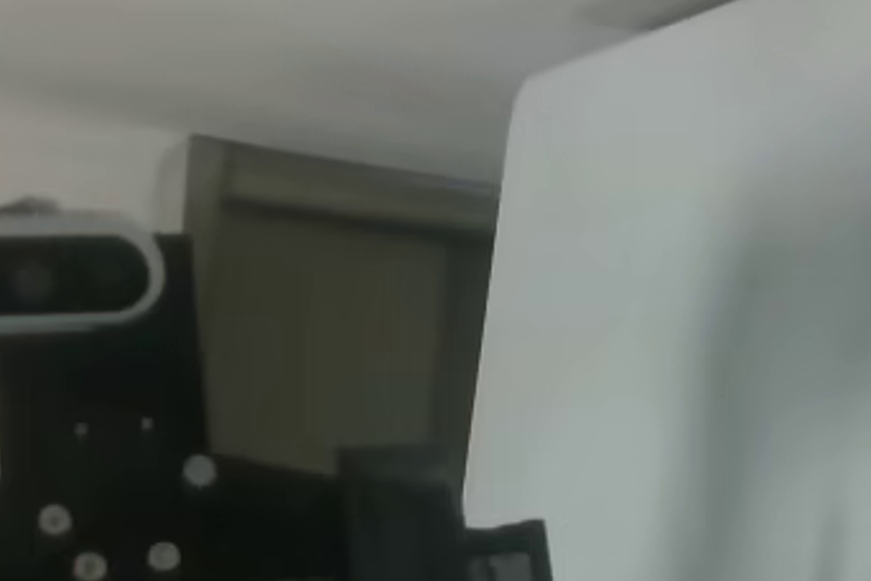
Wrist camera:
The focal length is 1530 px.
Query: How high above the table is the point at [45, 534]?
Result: 0.211 m
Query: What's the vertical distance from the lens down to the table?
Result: 0.215 m
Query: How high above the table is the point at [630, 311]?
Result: 0.000 m
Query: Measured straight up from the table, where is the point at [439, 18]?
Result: 0.076 m
